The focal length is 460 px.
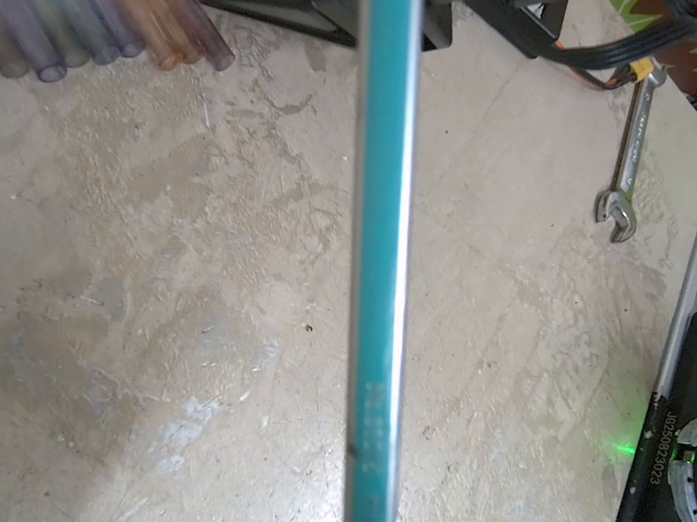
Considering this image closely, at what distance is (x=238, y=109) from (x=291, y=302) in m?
0.082

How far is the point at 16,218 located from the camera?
16.7 cm

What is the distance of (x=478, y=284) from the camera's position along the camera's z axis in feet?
0.798

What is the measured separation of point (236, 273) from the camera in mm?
194

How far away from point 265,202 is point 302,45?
7.7 centimetres

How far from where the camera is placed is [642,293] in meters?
0.295

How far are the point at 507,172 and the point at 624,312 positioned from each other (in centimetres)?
11.4

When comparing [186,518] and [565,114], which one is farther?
[565,114]

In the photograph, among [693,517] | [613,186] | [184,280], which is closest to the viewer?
[184,280]

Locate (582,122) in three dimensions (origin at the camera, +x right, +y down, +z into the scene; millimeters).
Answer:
(150, -82, 303)

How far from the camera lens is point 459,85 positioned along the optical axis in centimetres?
26.6

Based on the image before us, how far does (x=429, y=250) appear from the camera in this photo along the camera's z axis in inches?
9.25

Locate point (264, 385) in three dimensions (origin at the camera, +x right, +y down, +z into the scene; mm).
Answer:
(-34, 48, 188)

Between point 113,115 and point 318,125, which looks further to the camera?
point 318,125

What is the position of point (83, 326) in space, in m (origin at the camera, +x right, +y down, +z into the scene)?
(-0.095, 0.023, 0.168)

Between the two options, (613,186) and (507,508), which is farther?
(613,186)

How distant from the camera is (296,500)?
0.183 meters

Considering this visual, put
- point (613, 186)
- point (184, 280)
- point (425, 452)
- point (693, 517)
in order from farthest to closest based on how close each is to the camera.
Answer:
point (613, 186) > point (693, 517) > point (425, 452) > point (184, 280)

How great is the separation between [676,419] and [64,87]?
355 millimetres

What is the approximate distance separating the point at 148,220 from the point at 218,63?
2.90 inches

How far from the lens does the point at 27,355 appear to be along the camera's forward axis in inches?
6.27

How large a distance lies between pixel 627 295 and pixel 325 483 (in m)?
0.222

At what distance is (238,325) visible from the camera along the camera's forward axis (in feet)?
0.621
